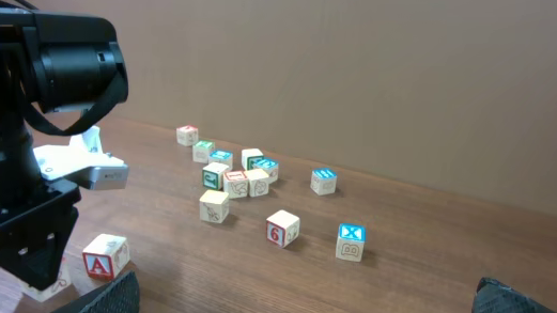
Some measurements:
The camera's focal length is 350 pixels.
Please check if the cube seen at (282, 221)'s width goes beyond 0.09 meters. True or false?

false

